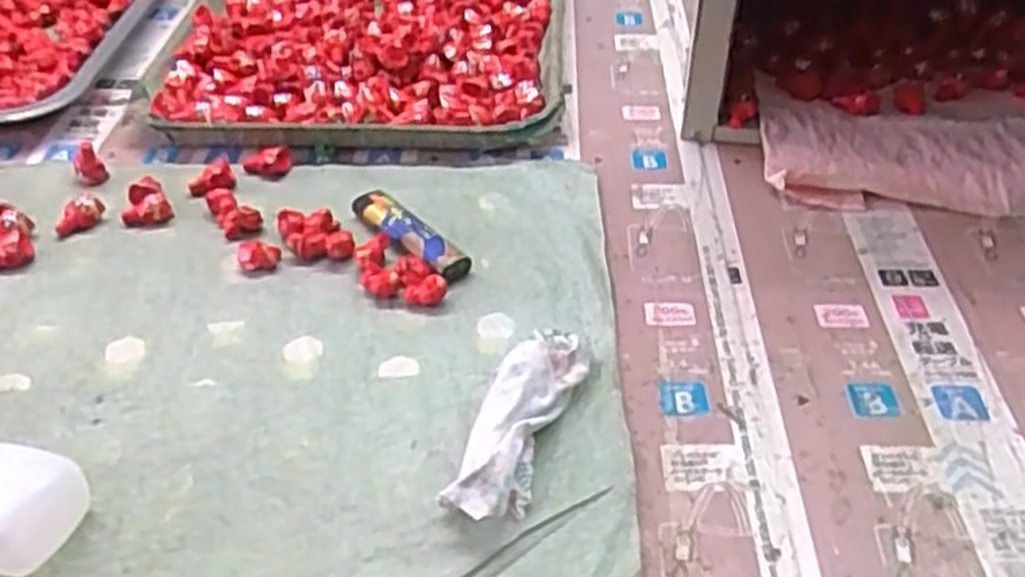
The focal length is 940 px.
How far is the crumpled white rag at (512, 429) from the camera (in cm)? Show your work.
Opposite edges: (562, 332), (473, 520)
Real span ≈ 8.2 cm
Span in pixels = sqrt((562 - 473)^2 + (520 - 332)^2) = 208 px
Depth = focal length * real span / span in pixels = 940 * 8.2 / 208 = 37.1 cm
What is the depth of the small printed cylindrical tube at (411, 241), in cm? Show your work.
Opposite edges: (358, 196), (464, 276)
Real span ≈ 6.9 cm
Span in pixels = sqrt((464 - 358)^2 + (276 - 196)^2) = 133 px
Depth = focal length * real span / span in pixels = 940 * 6.9 / 133 = 48.8 cm
